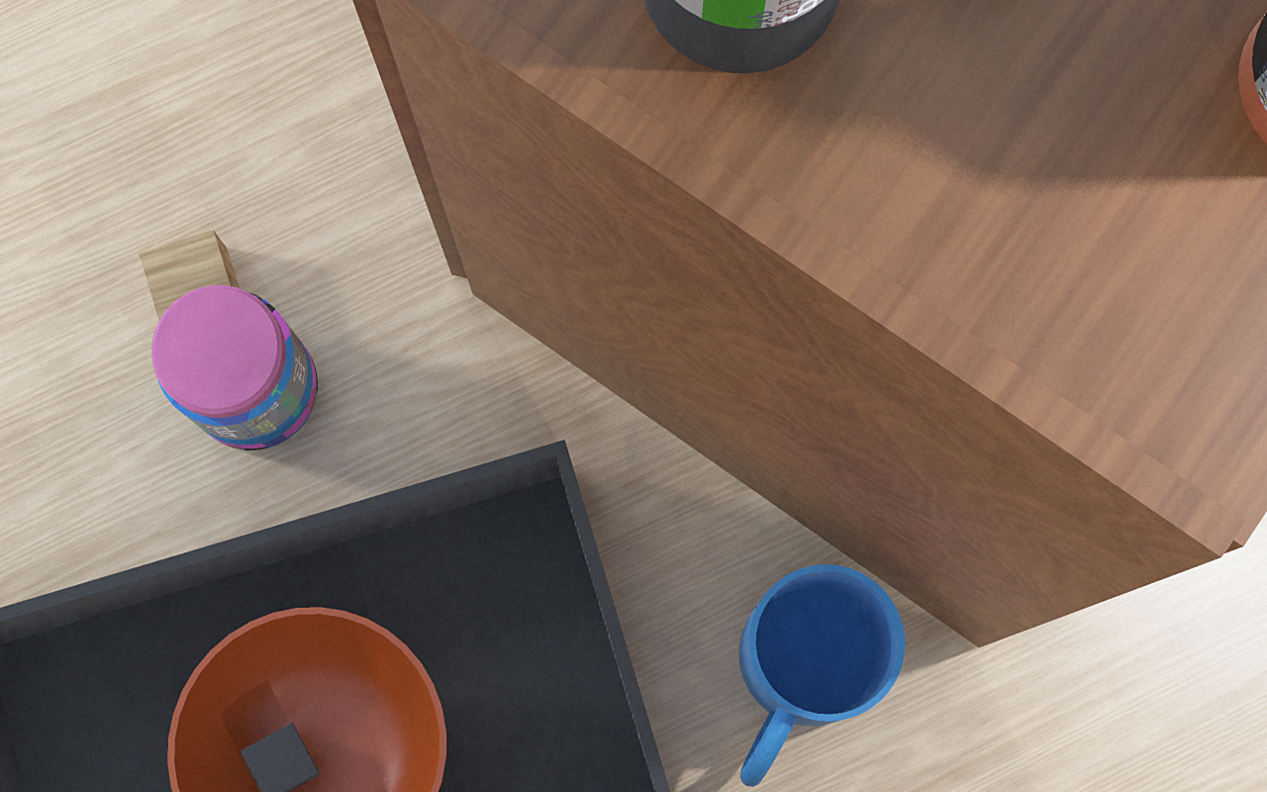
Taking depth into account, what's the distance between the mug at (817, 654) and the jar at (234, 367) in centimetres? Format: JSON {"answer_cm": 31.0}
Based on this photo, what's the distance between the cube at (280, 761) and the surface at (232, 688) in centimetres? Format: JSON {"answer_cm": 4.4}
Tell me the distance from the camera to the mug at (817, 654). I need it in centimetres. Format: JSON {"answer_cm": 106.7}
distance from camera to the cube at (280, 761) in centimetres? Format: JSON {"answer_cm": 100.0}
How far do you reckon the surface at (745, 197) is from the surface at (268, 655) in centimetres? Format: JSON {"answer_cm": 46.1}
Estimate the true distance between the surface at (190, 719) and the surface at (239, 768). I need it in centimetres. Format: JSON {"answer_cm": 3.8}
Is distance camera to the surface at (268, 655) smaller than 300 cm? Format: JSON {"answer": true}
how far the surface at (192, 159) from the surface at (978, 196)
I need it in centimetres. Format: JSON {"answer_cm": 56.9}
